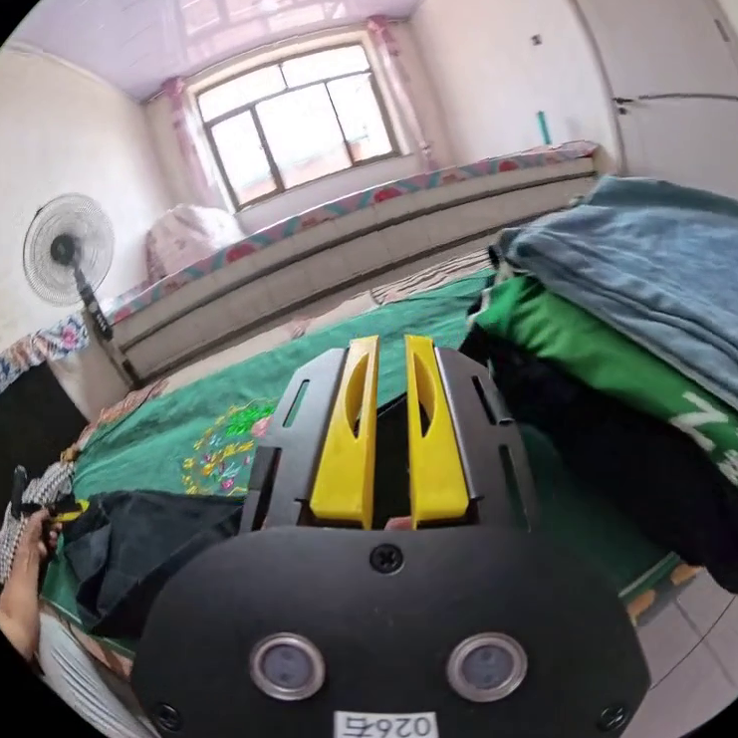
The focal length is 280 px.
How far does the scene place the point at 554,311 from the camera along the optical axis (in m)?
0.327

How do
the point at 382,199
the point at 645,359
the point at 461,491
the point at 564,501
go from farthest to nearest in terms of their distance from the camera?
the point at 382,199, the point at 564,501, the point at 645,359, the point at 461,491

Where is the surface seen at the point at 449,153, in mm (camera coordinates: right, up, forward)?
(1245, 3460, 3564)

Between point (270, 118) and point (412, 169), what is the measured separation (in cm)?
238.8

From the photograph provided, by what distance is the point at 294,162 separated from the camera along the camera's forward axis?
3509mm

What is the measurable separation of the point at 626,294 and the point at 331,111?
492.3cm

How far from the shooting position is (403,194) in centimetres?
171.5

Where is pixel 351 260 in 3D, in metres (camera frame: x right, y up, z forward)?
(-0.137, 0.772, 1.904)

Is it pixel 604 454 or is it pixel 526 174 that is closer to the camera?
pixel 604 454

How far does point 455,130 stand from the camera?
10.397 ft

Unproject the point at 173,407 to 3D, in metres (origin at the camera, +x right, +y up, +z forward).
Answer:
(-0.784, -0.165, 0.974)

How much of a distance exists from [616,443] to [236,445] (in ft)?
2.568

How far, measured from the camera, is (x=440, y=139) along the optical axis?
11.283ft

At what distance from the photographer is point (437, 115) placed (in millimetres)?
3200

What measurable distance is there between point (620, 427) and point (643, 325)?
0.371 feet

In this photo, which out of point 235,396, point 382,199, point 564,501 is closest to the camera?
point 564,501

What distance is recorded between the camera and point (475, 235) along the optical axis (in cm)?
197.6

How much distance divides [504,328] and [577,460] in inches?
9.00

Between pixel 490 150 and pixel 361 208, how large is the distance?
2755mm

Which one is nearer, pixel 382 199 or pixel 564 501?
pixel 564 501

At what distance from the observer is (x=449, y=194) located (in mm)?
1764

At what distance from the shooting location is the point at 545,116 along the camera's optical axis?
183.8 cm
